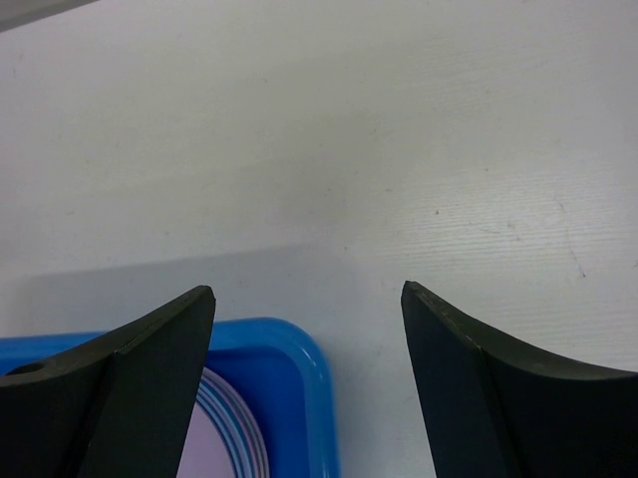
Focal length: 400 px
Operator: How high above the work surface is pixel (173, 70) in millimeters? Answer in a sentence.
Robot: It's 0 mm up.
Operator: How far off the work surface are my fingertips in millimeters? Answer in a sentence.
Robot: I'd estimate 208 mm.
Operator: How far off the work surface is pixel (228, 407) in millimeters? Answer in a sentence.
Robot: It's 53 mm up.
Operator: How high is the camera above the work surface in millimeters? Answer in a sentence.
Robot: It's 351 mm up.
